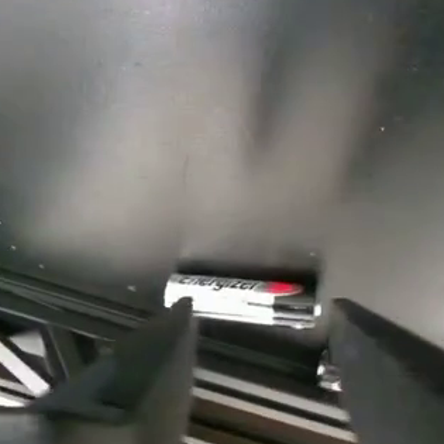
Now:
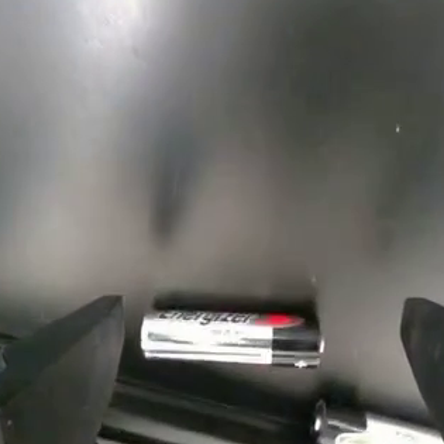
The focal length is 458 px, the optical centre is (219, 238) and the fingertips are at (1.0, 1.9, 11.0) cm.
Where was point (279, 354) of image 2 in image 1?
[279, 317]
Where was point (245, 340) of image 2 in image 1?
[251, 304]
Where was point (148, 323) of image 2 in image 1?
[170, 286]
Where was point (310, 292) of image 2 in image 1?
[314, 262]
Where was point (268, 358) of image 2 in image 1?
[270, 320]
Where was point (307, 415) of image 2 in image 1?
[315, 360]
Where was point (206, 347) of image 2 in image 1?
[217, 308]
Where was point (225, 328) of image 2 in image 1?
[233, 294]
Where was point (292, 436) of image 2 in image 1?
[301, 377]
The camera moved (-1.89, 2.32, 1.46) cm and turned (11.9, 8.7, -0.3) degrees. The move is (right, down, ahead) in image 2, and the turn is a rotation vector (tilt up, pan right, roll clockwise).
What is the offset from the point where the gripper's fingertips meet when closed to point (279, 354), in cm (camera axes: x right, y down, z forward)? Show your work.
Same point in image 1: (279, 317)
Lens distortion: small
Corrected for the turn = (279, 317) rotated by (-11.9, -8.7, 0.3) degrees = (210, 419)
Parallax in x = 210 − 279 = -69 px
Pixels from centre = 210 − 219 = -9 px
Depth = (focal length × move right − pixels from centre × move ahead) ÷ parallax = (458 × (-1.89) − (-9) × 1.46) ÷ (-69) = (-865.62 − (-13.14)) ÷ (-69) = -852.48 ÷ (-69) = 12.4 cm
Right of the camera = (x − centre x) × depth ÷ focal length = (279 − 219) × 12.4 ÷ 458 = 1.6 cm
Down from the camera = (y − centre y) × depth ÷ focal length = (354 − 238) × 12.4 ÷ 458 = 3.1 cm
From the fingertips = (right, down, depth) − fingertips = (1.6, 3.1, 12.4) − (1.0, 1.9, 11.0) = (0.6, 1.2, 1.4) cm
Between the fingers? maybe
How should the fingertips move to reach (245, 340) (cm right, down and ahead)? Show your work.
Same point in image 1: (251, 304)
Lens distortion: small
Corrected for the turn = (251, 304) rotated by (-11.9, -8.7, 0.3) degrees = (180, 406)
Parallax in y = 406 − 340 = 66 px
Pixels from centre = 406 − 238 = 168 px
Depth = (focal length × move down − pixels from centre × move ahead) ÷ parallax = (458 × 2.32 − 168 × 1.46) ÷ 66 = (1062.56 − 245.28) ÷ 66 = 817.28 ÷ 66 = 12.4 cm
Right of the camera = (x − centre x) × depth ÷ focal length = (245 − 219) × 12.4 ÷ 458 = 0.7 cm
Down from the camera = (y − centre y) × depth ÷ focal length = (340 − 238) × 12.4 ÷ 458 = 2.8 cm
From the fingertips = (right, down, depth) − fingertips = (0.7, 2.8, 12.4) − (1.0, 1.9, 11.0) = (-0.3, 0.9, 1.4) cm
Between the fingers? maybe
